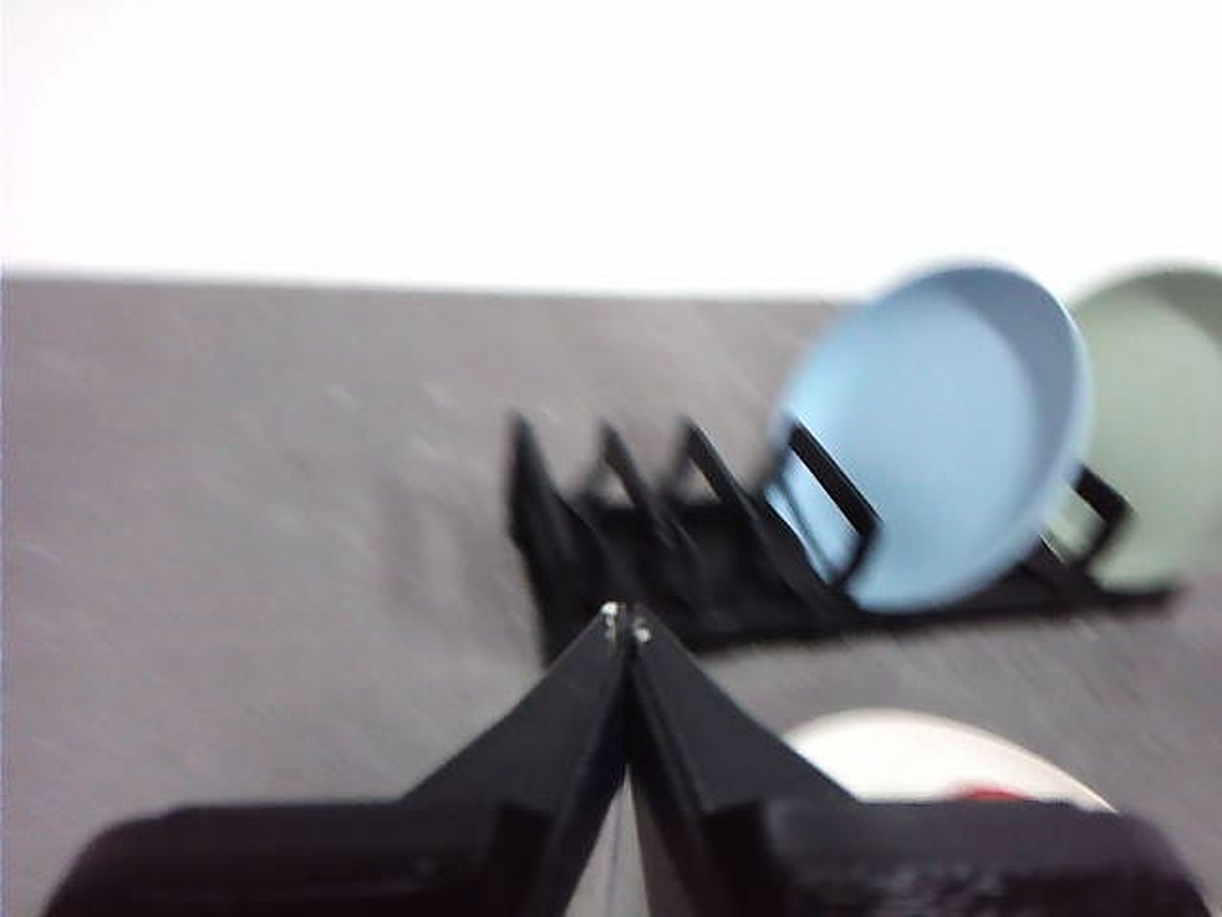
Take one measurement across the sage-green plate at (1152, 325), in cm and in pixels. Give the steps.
True size ≈ 19.8 cm
Edge pixels: (1146, 274), (1146, 587)
Size in the image = 587 − 274 = 313 px
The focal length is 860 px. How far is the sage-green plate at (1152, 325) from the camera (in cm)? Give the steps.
Depth = focal length × true size ÷ size in the image = 860 × 19.8 ÷ 313 = 54.4 cm
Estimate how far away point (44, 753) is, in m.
0.355
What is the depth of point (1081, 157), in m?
0.904
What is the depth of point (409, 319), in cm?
73.3
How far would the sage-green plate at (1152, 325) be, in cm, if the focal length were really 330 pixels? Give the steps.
Depth = focal length × true size ÷ size in the image = 330 × 19.8 ÷ 313 = 20.9 cm
